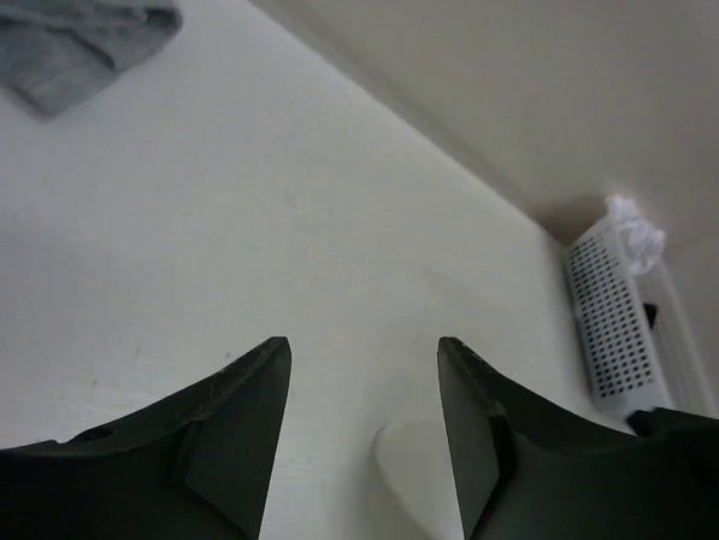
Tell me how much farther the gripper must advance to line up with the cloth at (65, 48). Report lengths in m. About 0.224 meters
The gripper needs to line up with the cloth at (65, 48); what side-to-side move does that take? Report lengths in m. 0.191 meters to the left
